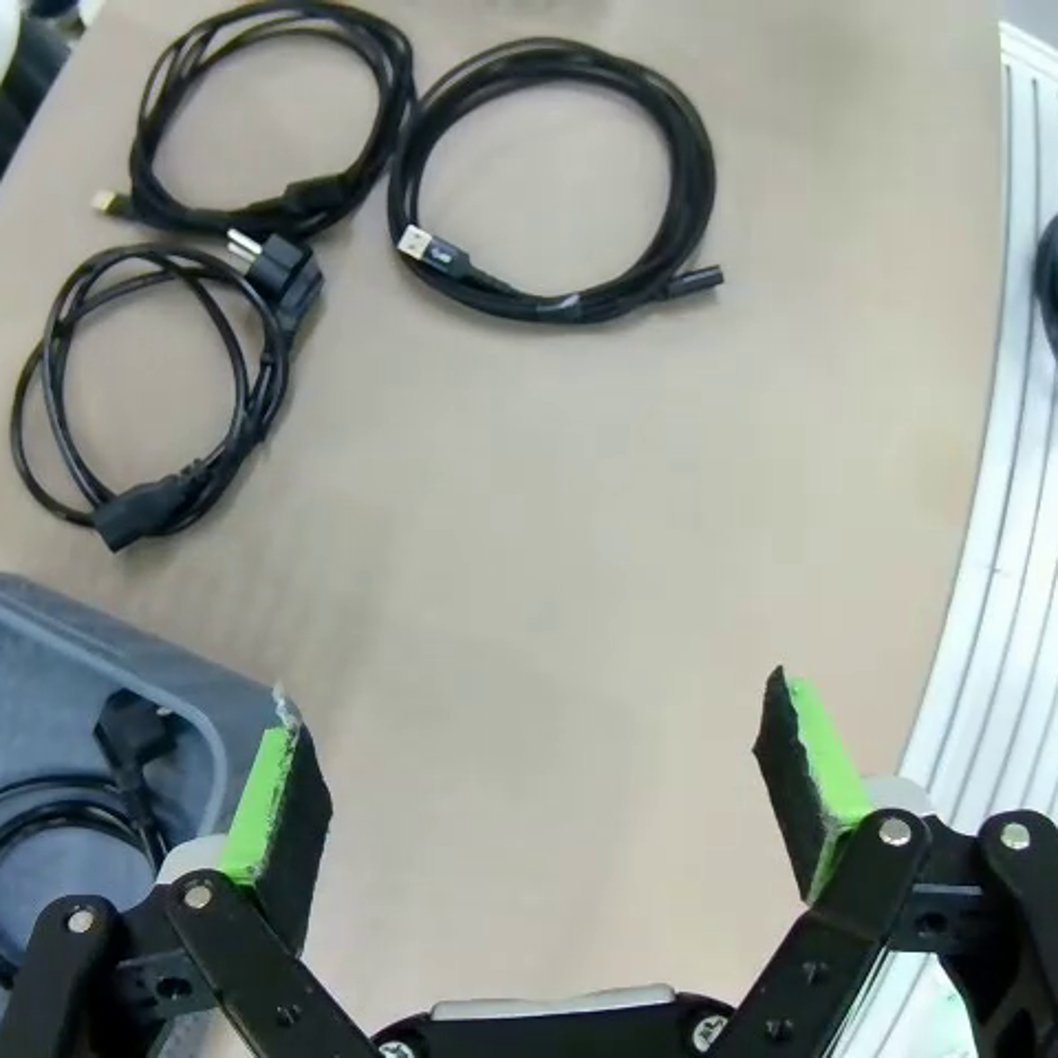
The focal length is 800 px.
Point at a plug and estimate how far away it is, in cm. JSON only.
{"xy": [283, 270], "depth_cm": 36.8}
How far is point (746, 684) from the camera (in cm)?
34.7
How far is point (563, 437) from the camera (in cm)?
37.0
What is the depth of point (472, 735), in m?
0.363
